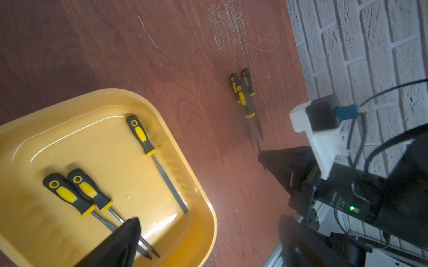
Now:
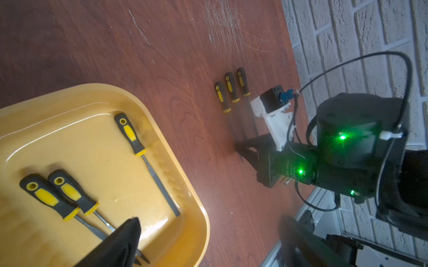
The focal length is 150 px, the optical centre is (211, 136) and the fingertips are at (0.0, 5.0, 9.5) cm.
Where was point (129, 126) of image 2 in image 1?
[140, 127]
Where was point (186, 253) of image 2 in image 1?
[195, 248]
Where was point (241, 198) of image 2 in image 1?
[246, 196]
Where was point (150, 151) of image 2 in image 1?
[159, 151]
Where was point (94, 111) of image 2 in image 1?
[107, 113]
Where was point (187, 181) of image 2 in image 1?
[196, 180]
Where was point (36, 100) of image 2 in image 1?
[56, 106]
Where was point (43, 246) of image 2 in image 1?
[64, 240]
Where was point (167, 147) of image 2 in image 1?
[177, 148]
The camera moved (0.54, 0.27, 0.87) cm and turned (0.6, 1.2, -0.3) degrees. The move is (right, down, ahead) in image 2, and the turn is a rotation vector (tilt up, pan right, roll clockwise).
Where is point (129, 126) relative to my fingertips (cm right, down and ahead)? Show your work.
In image 1: (140, 127)
Lens distortion: small
Corrected for the turn = (140, 127) rotated by (-0.6, -1.2, 0.3) degrees = (136, 128)
Disparity in x = 136 - 129 = 7 px, too small to triangulate
Depth: about 21.0 cm
Right of the camera = (x - centre x) * depth / focal length = (129 - 211) * 21.0 / 150 = -11.5 cm
Down from the camera = (y - centre y) * depth / focal length = (126 - 136) * 21.0 / 150 = -1.4 cm
From the fingertips = (right, down, depth) - fingertips = (-11.5, -1.4, 21.0) - (0.0, 5.0, 9.5) = (-11.5, -6.4, 11.5) cm
Between the fingers? no
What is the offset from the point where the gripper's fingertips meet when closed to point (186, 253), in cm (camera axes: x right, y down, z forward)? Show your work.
In image 1: (195, 248)
Lens distortion: small
Corrected for the turn = (195, 248) rotated by (-0.6, -1.2, 0.3) degrees = (191, 251)
Disparity in x = 191 - 186 = 5 px, too small to triangulate
Depth: about 21.5 cm
Right of the camera: about -3.5 cm
Down from the camera: about 15.8 cm
From the fingertips = (right, down, depth) - fingertips = (-3.5, 15.8, 21.5) - (0.0, 5.0, 9.5) = (-3.5, 10.8, 12.0) cm
Between the fingers? no
